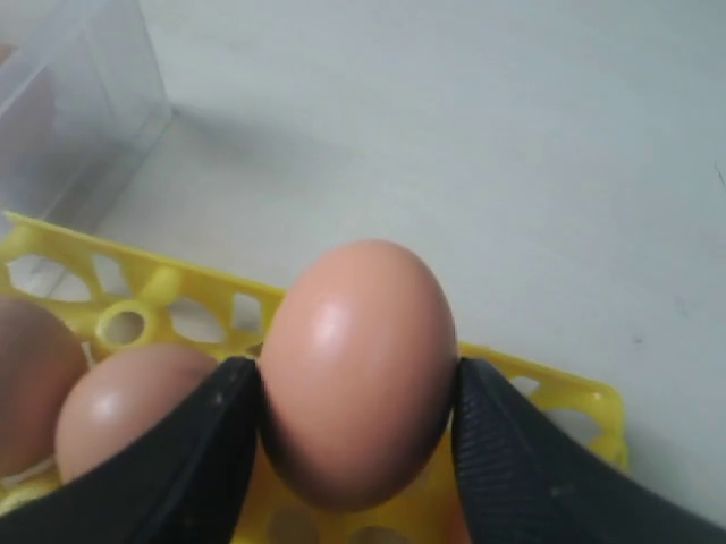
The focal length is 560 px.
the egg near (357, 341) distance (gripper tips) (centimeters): 2.3
